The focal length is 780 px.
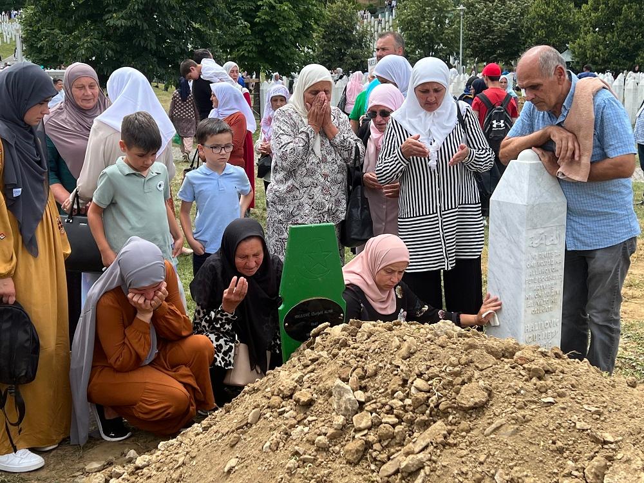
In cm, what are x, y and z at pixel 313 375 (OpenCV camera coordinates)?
(-4, 59, 342)

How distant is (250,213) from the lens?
10.1 meters

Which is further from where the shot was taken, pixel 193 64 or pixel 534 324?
pixel 193 64

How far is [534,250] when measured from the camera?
404 centimetres

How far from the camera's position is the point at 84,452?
4.16 meters

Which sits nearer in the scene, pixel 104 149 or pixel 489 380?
pixel 489 380

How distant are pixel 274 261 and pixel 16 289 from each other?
1470 millimetres

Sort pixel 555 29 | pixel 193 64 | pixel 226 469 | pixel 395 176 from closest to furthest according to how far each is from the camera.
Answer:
pixel 226 469 → pixel 395 176 → pixel 193 64 → pixel 555 29

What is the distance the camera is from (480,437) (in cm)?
288

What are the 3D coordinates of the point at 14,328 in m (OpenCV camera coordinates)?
(-1.50, 0.42, 3.81)

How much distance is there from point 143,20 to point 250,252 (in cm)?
1130

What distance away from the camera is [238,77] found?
16.6m

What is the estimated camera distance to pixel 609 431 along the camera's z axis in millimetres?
2869

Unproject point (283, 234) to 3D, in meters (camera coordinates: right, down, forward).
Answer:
(-0.26, -0.05, 5.29)

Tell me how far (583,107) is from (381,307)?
1.55m

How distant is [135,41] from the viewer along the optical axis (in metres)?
14.6

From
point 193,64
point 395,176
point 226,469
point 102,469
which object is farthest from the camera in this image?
point 193,64

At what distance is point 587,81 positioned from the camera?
13.3ft

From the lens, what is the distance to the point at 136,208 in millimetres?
4684

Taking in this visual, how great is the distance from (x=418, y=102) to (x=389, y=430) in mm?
2480

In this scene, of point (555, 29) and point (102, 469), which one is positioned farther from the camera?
point (555, 29)

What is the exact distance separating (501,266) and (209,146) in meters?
2.58

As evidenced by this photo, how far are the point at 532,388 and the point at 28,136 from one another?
9.07 feet
